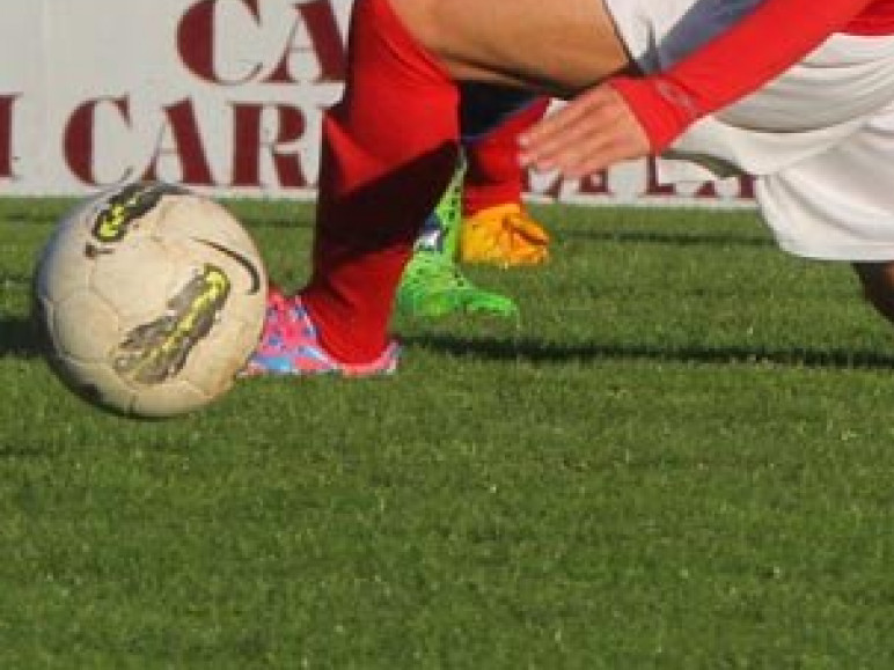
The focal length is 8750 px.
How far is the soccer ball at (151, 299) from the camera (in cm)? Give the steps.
Edge pixels: (151, 181), (151, 419)
Physical size ≈ 30.4 cm
Size in pixels = 419 - 181 = 238 px
Depth = focal length · physical size / size in pixels = 8750 · 30.4 / 238 = 1117.6 cm
